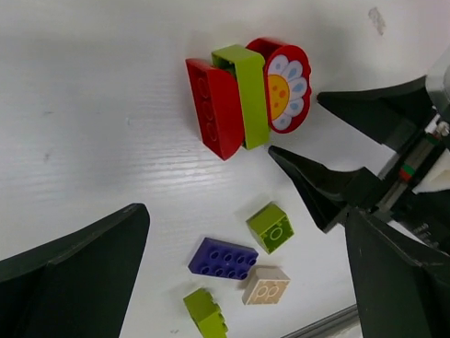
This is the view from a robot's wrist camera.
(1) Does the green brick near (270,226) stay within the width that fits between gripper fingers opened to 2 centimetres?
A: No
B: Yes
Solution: A
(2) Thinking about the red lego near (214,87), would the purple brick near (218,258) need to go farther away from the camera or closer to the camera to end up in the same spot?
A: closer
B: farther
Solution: A
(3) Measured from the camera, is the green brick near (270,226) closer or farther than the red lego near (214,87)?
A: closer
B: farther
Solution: B
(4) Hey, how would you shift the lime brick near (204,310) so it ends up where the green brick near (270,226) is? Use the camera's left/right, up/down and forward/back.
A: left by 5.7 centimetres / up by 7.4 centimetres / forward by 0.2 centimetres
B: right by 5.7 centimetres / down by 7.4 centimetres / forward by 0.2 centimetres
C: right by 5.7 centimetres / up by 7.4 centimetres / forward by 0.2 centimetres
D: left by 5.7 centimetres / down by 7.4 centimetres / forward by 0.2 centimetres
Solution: C
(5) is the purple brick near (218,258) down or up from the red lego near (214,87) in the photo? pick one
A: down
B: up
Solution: A
